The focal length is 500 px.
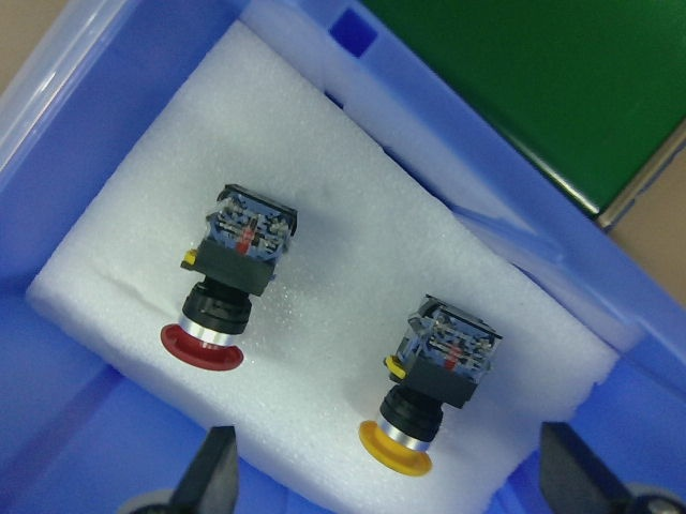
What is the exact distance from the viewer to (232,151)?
0.766 ft

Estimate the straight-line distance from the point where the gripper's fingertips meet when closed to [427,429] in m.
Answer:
0.079

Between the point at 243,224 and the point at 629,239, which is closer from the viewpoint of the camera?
the point at 243,224

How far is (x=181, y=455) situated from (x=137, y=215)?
0.117 meters

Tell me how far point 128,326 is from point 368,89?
17.6 centimetres

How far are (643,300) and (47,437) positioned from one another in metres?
0.220

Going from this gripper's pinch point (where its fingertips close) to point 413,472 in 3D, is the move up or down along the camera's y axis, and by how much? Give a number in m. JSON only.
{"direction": "down", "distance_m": 0.042}

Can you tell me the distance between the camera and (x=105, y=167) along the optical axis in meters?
0.229

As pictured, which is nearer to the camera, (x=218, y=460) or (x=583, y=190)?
(x=218, y=460)

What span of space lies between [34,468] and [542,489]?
177 millimetres

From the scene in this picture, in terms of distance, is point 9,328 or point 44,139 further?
point 9,328

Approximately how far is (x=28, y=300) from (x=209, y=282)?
0.100 m

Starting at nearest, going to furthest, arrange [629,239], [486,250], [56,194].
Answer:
[56,194] < [486,250] < [629,239]

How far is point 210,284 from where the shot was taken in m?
0.220

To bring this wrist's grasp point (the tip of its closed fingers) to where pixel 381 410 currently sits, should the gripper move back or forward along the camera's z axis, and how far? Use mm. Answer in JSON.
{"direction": "forward", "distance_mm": 80}

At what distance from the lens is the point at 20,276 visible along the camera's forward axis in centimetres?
23.7

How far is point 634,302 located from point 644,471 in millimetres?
119

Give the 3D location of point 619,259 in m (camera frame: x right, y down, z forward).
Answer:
(0.077, 0.000, 0.139)

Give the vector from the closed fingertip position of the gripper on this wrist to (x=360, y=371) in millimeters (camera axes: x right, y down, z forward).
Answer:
(-5, 0, 94)

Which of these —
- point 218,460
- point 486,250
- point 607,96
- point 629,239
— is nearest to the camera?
point 218,460

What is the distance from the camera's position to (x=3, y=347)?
0.217 metres

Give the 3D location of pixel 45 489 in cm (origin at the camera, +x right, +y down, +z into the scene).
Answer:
(-10.9, 8.4, 18.0)

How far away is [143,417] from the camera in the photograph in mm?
242

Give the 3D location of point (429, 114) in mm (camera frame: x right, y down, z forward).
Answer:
(22, -38, 130)

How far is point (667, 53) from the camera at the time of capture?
190 millimetres

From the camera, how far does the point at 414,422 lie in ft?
0.757

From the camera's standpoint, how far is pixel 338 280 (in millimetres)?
246
